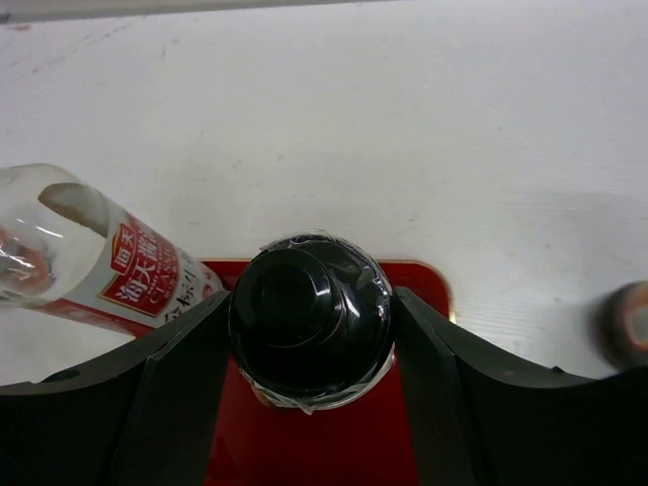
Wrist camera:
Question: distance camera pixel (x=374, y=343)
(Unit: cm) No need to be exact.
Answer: Approx. 12 cm

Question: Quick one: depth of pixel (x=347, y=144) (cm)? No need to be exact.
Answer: Approx. 36 cm

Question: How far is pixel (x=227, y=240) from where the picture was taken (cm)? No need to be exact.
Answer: Approx. 35 cm

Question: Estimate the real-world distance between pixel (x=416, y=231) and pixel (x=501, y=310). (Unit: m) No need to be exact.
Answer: Approx. 0.09 m

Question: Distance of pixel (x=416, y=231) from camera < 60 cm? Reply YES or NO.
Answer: YES

